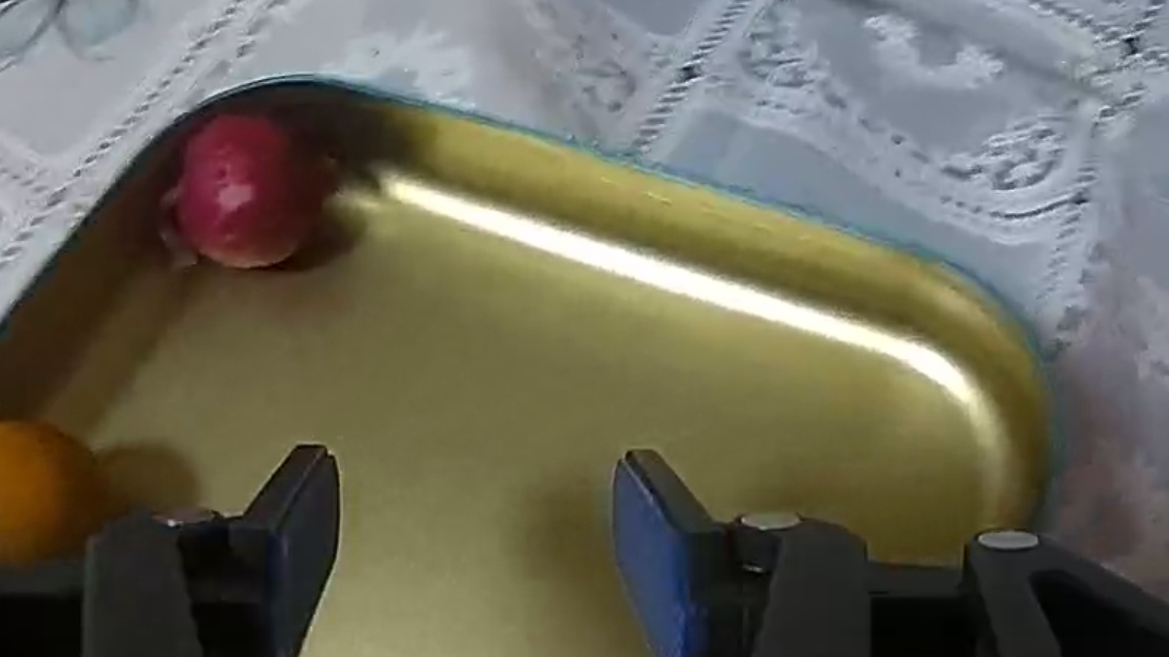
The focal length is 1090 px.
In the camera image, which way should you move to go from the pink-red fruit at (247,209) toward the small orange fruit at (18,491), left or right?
Left
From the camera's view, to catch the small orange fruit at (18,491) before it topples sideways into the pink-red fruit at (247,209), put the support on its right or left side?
Right
